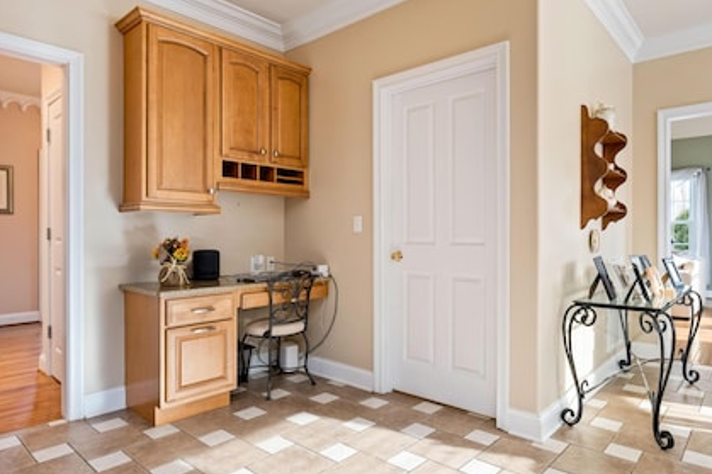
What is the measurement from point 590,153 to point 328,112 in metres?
1.94

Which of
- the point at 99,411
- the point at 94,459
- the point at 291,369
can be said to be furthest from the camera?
the point at 291,369

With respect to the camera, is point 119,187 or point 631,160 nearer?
point 119,187

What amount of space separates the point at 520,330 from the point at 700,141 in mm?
7863

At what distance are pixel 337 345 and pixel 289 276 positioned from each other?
720 millimetres

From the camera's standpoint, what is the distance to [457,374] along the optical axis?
3163mm

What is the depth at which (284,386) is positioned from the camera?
359cm

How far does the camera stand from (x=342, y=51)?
3.75m

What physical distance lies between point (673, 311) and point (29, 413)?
5838 millimetres

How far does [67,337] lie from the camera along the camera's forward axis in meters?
2.92

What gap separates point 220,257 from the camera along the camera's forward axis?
3.63 m

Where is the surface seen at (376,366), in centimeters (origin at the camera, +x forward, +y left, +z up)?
(349, -14, -94)

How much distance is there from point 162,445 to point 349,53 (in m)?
2.98

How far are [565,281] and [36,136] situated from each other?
6.38 m

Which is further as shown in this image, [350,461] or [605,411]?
[605,411]

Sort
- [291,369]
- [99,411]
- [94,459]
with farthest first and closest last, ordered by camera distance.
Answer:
[291,369]
[99,411]
[94,459]

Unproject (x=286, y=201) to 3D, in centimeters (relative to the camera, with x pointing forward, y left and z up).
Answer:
(420, 63, 32)

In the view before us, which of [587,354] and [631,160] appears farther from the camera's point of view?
[631,160]

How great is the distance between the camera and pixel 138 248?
128 inches

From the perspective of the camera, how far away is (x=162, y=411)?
282 centimetres

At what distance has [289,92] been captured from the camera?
12.6 ft

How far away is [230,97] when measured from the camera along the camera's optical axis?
3425mm

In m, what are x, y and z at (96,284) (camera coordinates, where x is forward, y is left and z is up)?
(3.03, 1.69, -0.31)
